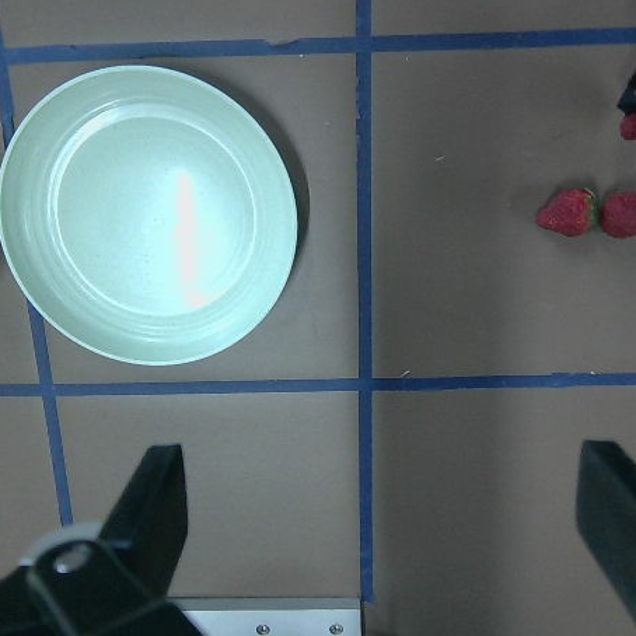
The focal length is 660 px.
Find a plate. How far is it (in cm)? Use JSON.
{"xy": [146, 212], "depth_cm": 45.0}
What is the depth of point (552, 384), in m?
0.49
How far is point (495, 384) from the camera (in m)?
0.49
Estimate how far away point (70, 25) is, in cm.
42.3
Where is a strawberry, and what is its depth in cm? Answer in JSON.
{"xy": [569, 215], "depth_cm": 42.5}
